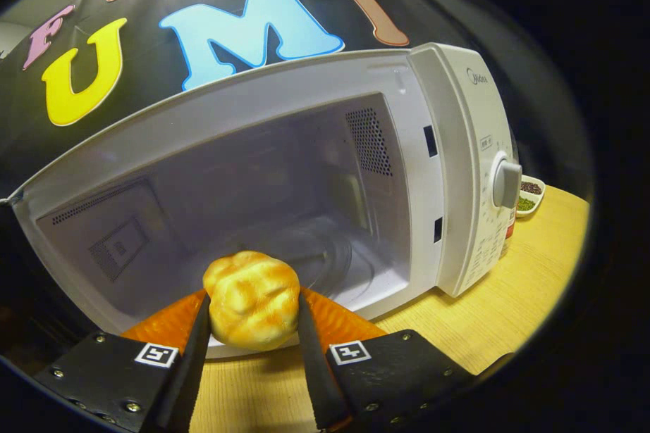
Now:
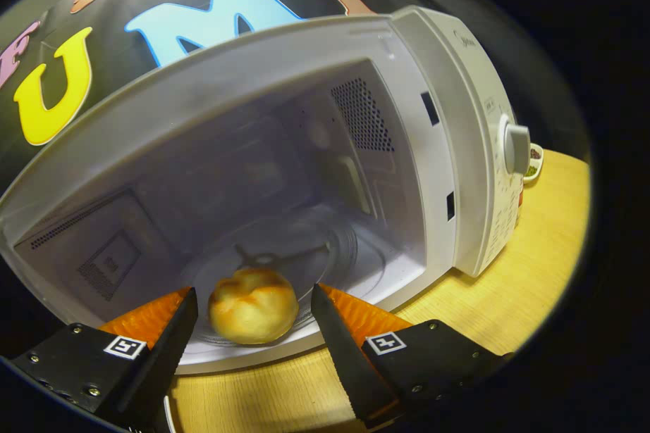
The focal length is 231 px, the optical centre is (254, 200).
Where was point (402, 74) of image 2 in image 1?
[409, 108]
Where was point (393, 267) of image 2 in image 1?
[380, 280]
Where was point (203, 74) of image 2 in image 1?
[232, 96]
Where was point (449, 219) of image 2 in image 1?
[435, 241]
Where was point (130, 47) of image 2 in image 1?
[163, 43]
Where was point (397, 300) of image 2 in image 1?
[377, 310]
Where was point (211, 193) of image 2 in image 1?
[223, 194]
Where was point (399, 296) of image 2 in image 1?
[380, 307]
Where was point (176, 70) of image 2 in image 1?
[209, 90]
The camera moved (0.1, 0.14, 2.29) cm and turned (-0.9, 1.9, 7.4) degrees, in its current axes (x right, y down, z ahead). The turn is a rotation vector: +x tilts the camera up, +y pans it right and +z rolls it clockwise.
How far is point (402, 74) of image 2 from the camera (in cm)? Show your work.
In image 1: (409, 108)
Lens distortion: too large to triangulate
Depth ≈ 9.4 cm
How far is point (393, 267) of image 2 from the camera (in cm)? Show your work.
In image 1: (380, 280)
Lens distortion: too large to triangulate
Depth ≈ 16.4 cm
